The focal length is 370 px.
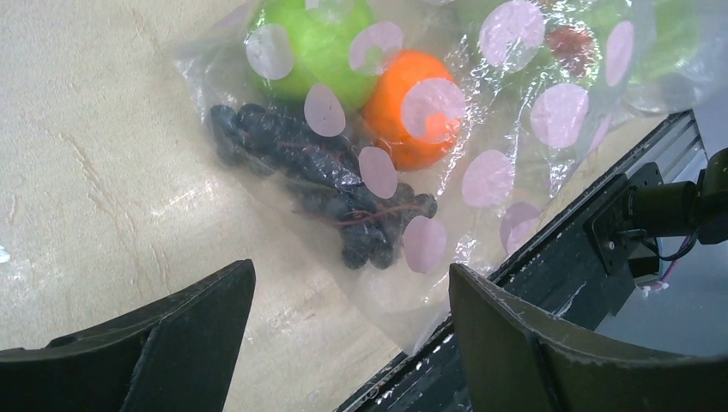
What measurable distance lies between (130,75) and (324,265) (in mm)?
160

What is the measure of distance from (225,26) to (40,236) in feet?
0.51

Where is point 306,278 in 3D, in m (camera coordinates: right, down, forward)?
(-0.041, 0.047, 0.245)

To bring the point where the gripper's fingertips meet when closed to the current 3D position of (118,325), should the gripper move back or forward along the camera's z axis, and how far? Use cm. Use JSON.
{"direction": "back", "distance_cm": 6.6}

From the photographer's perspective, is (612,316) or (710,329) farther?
(710,329)

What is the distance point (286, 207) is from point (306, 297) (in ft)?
0.20

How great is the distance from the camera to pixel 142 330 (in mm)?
77

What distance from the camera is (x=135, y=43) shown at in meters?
0.21

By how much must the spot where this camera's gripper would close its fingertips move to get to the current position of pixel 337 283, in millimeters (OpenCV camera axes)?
(-14, 28, 109)

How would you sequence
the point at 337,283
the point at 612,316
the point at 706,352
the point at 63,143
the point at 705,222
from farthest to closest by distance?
the point at 706,352 → the point at 612,316 → the point at 705,222 → the point at 337,283 → the point at 63,143

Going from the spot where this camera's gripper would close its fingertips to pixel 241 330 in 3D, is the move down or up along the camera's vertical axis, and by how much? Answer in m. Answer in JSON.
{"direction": "down", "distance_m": 0.019}

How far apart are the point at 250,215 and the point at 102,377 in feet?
0.56

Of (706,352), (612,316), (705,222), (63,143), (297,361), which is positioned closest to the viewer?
(63,143)

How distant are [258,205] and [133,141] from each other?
0.252ft

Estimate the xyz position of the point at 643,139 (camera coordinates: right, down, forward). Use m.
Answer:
(0.391, -0.097, 0.522)

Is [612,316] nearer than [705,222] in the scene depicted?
No

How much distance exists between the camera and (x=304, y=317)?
0.24 meters

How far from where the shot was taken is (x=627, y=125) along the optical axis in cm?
50.4

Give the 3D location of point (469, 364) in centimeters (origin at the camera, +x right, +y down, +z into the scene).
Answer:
(3.2, 5.0, 11.7)

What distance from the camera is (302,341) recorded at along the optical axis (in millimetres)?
240

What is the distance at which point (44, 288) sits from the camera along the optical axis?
177 millimetres

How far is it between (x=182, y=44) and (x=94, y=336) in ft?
0.66

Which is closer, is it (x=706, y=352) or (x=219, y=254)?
(x=219, y=254)

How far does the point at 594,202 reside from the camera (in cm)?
43.0

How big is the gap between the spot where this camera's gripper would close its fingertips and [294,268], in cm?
10.3

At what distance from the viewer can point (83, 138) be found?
191 mm

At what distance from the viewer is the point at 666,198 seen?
407 mm
